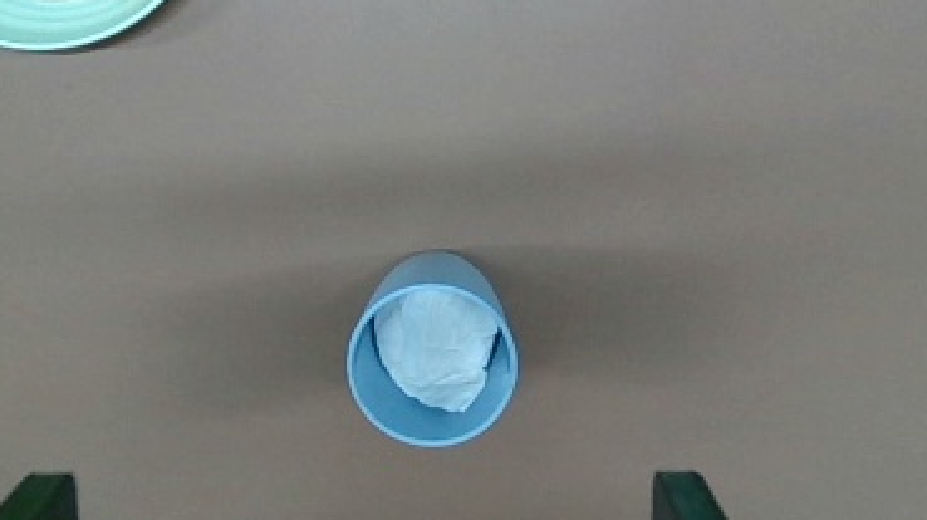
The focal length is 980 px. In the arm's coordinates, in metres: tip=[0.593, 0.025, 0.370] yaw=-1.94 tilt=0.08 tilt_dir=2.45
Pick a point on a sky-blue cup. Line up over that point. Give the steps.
Sky-blue cup: pixel (390, 410)
Spot straight below the gripper: (429, 125)
Error right in the image ≈ -0.019 m
Error up in the image ≈ -0.125 m
Image right, in the arm's axes = (cos(yaw), sin(yaw)) = (cos(-1.94), sin(-1.94)) = (-0.361, -0.933)
Image up, in the arm's axes = (-sin(yaw), cos(yaw)) = (0.933, -0.361)
Move = error right · image right + error up · image up = -0.019 · (-0.361, -0.933) + (-0.125) · (0.933, -0.361) = (-0.110, 0.063) m
Target = tip + move = (0.593, 0.025) + (-0.110, 0.063) = (0.483, 0.088) m
Distance to move = √((-0.110)² + 0.063²) = 0.127 m
Lined up already (within 0.02 m)? 0.127 ≥ 0.02, so no
